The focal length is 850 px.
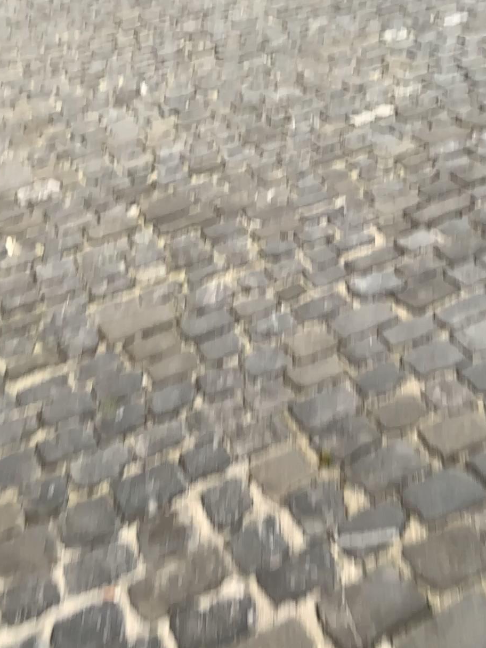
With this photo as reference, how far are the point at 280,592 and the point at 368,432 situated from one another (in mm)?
458

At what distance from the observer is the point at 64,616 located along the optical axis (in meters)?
1.74

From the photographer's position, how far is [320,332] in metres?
2.32

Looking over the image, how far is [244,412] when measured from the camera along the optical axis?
2.11 meters

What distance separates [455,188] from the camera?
113 inches

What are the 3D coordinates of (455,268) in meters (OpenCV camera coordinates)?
(0.62, -0.16, 2.45)

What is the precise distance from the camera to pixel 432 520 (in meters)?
1.73

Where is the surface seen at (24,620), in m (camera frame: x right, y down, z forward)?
(-0.43, 0.58, 1.76)

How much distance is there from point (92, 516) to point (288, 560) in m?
0.47

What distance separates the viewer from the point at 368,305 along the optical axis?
2.39 m

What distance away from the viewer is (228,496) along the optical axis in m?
1.90

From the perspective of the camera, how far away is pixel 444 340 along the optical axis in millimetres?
2194

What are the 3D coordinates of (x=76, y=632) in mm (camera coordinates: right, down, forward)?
(-319, 592, 1707)

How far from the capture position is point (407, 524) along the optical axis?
1.73 m
